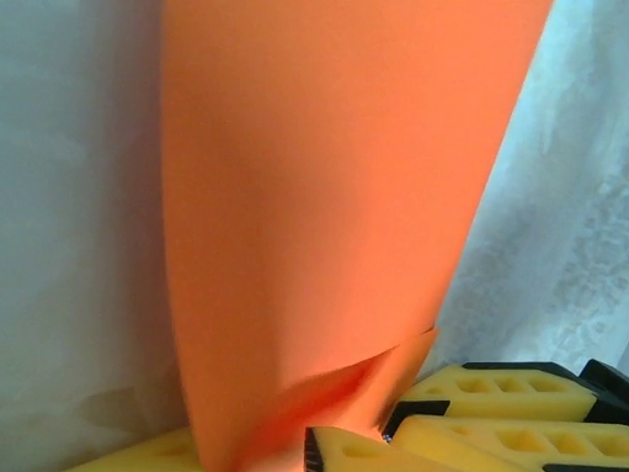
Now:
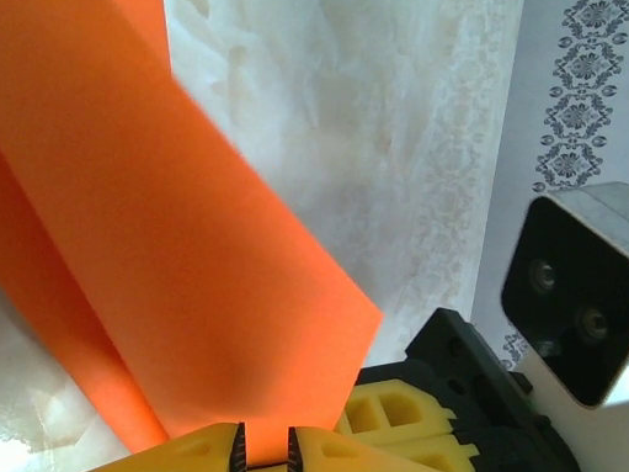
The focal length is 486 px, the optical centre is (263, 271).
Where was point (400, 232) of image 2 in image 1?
[577, 283]
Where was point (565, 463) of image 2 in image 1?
out of view
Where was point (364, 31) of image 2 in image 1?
[620, 53]
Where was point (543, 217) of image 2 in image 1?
moved
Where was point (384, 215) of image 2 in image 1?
[570, 261]
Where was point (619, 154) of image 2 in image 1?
out of view
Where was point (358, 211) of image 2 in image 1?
[550, 253]
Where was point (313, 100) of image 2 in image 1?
[550, 124]
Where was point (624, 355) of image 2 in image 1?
out of view
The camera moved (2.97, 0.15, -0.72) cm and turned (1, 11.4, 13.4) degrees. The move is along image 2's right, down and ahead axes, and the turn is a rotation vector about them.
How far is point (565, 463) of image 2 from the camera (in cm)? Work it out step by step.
Match in image 1: out of view, so can't triangulate
Depth by eye ≈ 13.4 cm
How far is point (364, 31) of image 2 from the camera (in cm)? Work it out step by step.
Match in image 1: (620, 53)
Lens distortion: small
Corrected for the turn = (620, 53) rotated by (-1, -11.4, -13.4) degrees = (437, 27)
Shift in x = 437 - 364 = 73 px
Pixels from centre = 437 - 263 = 174 px
Depth = (focal length · move right - pixels from centre · move ahead) / shift = (486 · 2.97 - 174 · (-0.72)) / 73 = (1443.42 - (-125.28)) / 73 = 1568.7 / 73 = 21.5 cm
